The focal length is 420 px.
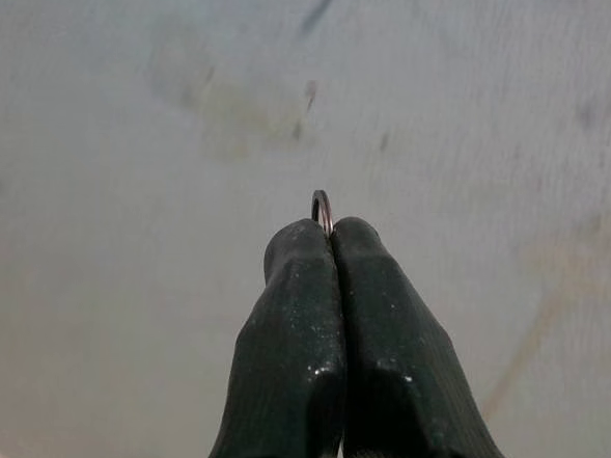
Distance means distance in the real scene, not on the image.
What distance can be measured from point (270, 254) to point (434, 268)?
0.648ft

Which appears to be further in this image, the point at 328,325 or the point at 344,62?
the point at 344,62

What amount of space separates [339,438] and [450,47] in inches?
8.19

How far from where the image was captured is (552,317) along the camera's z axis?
251 mm

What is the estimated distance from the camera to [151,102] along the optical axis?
0.941ft

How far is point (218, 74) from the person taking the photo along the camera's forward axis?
0.863 ft

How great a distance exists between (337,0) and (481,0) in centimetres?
7.3

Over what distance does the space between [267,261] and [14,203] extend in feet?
1.28

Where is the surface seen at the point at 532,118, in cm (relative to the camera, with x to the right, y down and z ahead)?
(11.6, -5.6, 21.4)

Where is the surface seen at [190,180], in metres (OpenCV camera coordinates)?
(-0.083, -0.035, 0.301)

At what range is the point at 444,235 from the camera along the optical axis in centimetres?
25.4

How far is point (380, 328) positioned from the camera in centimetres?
6.2

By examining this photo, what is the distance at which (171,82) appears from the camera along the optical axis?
27.6 centimetres

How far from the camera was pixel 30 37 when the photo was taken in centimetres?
29.9

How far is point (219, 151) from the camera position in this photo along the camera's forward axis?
28.5 cm

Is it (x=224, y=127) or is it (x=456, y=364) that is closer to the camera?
(x=456, y=364)

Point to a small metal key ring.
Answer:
[321, 206]

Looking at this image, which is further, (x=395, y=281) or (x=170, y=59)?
(x=170, y=59)
